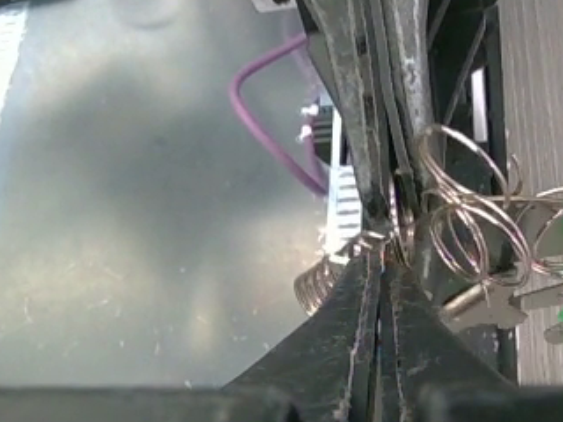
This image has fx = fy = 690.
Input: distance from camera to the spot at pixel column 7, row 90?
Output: 71.8cm
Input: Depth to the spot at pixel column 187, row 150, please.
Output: 61.6cm
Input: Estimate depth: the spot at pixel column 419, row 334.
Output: 9.7cm
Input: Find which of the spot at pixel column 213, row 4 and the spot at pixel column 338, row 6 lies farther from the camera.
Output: the spot at pixel column 213, row 4
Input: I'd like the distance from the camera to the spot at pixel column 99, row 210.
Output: 62.2cm
